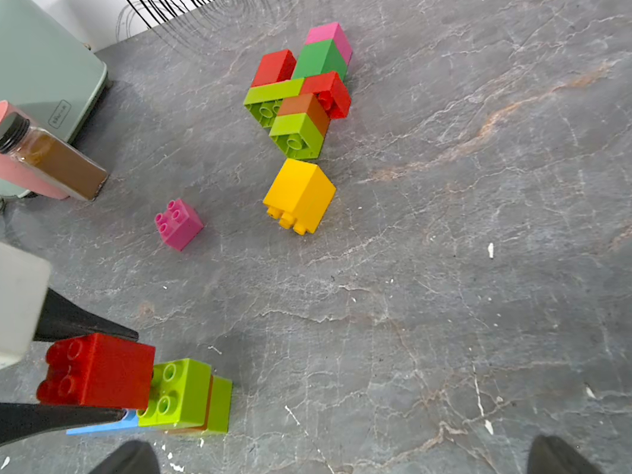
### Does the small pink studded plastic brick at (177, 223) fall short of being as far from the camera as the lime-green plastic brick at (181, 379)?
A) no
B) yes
A

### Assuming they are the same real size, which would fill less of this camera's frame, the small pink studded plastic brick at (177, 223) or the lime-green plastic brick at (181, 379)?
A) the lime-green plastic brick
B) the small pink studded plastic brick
B

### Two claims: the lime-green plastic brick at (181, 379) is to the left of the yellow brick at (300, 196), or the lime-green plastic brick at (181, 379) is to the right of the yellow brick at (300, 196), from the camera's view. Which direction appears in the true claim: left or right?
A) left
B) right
A

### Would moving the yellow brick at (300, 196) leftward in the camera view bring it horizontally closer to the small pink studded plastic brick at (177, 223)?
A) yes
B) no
A

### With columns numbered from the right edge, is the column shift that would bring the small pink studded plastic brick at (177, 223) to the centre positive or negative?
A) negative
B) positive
A

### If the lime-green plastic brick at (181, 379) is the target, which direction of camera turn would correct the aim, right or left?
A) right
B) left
B

